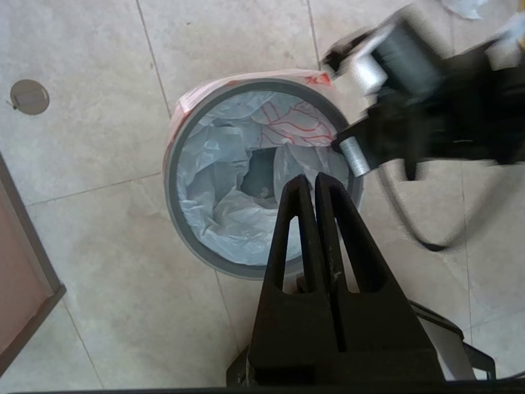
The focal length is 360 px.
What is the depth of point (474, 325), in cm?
95.1
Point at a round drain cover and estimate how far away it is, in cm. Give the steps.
Location: (29, 97)
Edges: (29, 79), (29, 115)
Size in pixels = 115 - 79 = 36 px
Actual size ~ 6.1 cm
Depth = focal length * actual size / size in pixels = 360 * 6.1 / 36 = 61.0 cm
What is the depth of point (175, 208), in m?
0.435
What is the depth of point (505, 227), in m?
0.890
